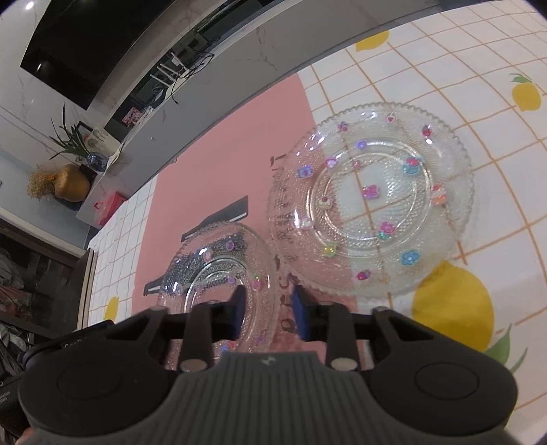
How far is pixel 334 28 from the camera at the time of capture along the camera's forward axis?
3.001ft

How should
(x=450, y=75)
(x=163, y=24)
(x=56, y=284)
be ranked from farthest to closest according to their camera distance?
(x=56, y=284)
(x=163, y=24)
(x=450, y=75)

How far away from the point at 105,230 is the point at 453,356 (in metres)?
0.659

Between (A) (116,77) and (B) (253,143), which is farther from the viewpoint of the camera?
(A) (116,77)

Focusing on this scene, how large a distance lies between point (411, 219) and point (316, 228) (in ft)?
0.221

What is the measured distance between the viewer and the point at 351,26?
0.897 m

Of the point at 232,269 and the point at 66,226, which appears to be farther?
the point at 66,226

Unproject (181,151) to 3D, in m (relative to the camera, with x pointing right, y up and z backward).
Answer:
(-0.547, 0.488, -1.472)

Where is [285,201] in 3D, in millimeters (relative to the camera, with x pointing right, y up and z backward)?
(13, 24, -209)

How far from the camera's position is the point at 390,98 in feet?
0.605

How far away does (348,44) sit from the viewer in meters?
0.945

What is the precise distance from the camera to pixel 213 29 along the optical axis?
1083 millimetres

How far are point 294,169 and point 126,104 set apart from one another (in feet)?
5.694

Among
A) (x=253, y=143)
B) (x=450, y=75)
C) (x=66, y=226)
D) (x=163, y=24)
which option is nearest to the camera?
(x=450, y=75)

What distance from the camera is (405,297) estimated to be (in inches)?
4.94

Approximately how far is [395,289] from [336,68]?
24.2cm

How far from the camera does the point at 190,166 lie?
347mm

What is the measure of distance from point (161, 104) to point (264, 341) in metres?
1.435

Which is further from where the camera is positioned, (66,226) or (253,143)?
(66,226)

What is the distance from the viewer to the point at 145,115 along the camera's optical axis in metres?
1.377

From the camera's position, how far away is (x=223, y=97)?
1.221m

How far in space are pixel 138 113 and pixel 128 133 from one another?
0.541 ft

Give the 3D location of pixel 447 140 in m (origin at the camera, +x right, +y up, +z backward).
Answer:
(0.123, 0.062, -0.139)
